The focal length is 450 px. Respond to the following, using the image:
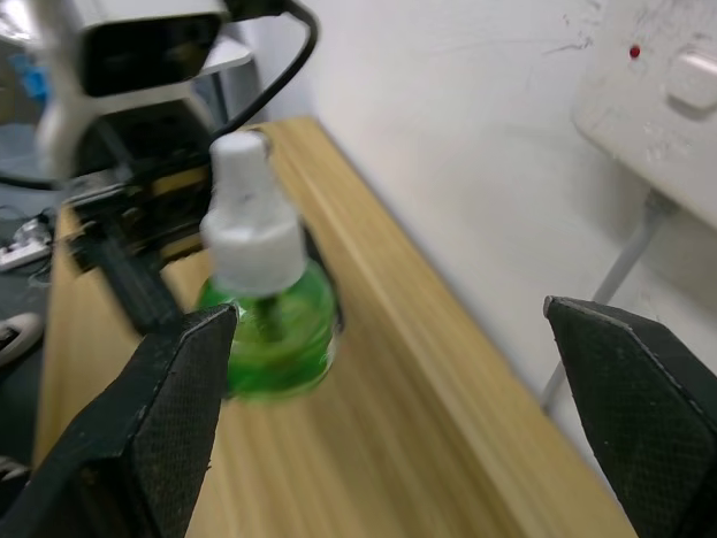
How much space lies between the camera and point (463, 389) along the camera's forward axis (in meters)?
0.283

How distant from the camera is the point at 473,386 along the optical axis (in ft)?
0.933

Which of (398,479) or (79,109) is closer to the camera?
(79,109)

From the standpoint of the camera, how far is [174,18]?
12.8cm

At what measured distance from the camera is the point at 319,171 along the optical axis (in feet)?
1.588

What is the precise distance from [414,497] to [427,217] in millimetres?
259

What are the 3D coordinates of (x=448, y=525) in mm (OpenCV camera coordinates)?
(46, 131, 227)

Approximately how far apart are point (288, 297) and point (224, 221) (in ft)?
0.100

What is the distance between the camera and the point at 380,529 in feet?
0.737

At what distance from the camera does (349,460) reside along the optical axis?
0.251m

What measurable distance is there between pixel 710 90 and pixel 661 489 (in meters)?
0.126

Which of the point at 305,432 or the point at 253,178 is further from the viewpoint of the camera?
the point at 305,432

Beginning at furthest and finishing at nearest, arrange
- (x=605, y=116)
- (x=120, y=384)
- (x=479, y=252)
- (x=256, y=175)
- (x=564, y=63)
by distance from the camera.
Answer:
1. (x=479, y=252)
2. (x=564, y=63)
3. (x=605, y=116)
4. (x=256, y=175)
5. (x=120, y=384)

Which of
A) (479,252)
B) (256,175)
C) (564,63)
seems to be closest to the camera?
(256,175)

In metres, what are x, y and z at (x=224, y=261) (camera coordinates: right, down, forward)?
(-0.037, -0.002, 0.124)

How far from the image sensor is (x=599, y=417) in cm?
8.3

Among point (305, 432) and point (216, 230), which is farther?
point (305, 432)

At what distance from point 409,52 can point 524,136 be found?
162 millimetres

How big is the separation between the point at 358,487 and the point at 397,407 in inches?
2.11

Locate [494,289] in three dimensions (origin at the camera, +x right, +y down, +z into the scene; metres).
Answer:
(0.108, 0.016, 0.358)

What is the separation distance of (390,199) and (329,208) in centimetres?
6.9

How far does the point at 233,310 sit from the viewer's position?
0.339 feet

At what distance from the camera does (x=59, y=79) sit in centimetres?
13.4
